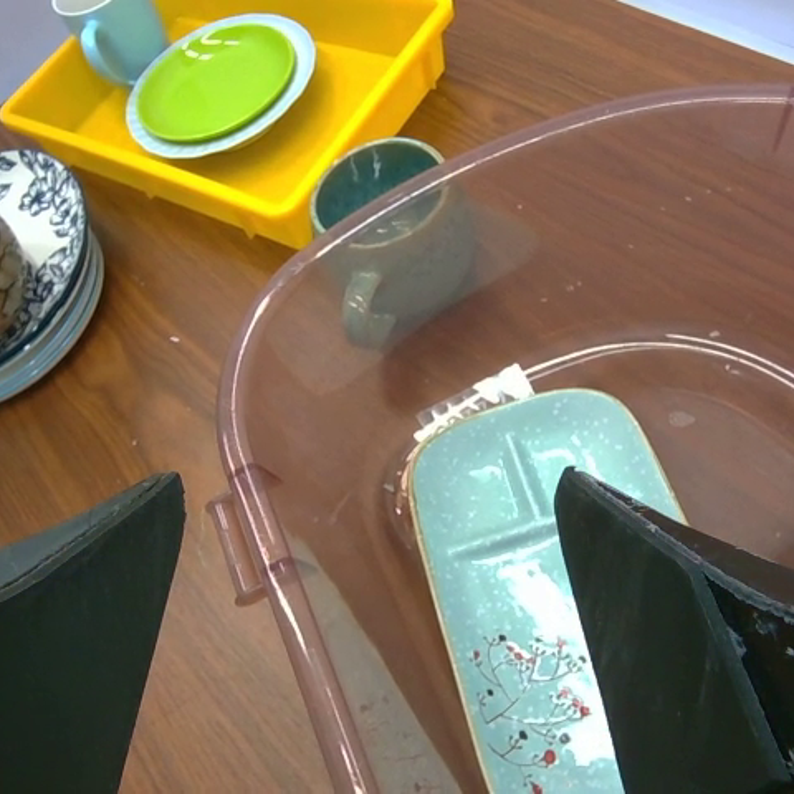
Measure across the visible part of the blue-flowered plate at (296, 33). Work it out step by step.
Actual size ≈ 18.0 cm
Opposite edges: (136, 140), (308, 32)
Apparent size = √((308 − 136)² + (140 − 32)²) = 203 px
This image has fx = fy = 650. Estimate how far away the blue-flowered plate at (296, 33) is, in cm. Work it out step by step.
Depth = focal length × actual size / apparent size = 650 × 18.0 / 203 = 57.6 cm
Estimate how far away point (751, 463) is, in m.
0.362
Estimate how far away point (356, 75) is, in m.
0.590
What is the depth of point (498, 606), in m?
0.348
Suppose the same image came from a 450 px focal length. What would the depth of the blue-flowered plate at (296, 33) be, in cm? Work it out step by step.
Depth = focal length × actual size / apparent size = 450 × 18.0 / 203 = 39.9 cm
